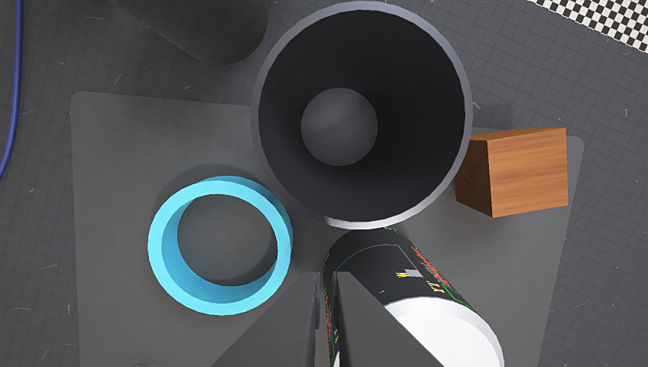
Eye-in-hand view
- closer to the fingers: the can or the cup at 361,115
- the can
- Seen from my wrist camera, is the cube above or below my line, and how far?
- up by 0.034 m
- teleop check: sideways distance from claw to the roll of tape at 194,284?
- left by 0.094 m
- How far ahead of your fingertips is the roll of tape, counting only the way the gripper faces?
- 0.100 m
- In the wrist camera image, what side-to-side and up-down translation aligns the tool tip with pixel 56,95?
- left by 0.181 m and up by 0.082 m
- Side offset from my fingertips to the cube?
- right by 0.110 m
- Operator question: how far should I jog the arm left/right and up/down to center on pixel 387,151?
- right by 0.037 m and up by 0.045 m
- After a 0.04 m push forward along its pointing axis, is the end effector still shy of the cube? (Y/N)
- Y
